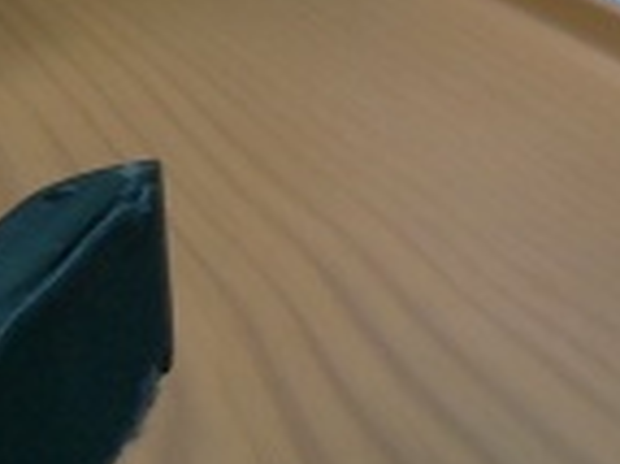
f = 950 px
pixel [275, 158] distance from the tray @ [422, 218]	1.7 inches
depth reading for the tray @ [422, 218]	8.0 inches
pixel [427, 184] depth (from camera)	8.2 inches
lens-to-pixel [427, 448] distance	6.7 inches
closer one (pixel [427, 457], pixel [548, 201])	pixel [427, 457]
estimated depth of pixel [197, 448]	7.2 inches
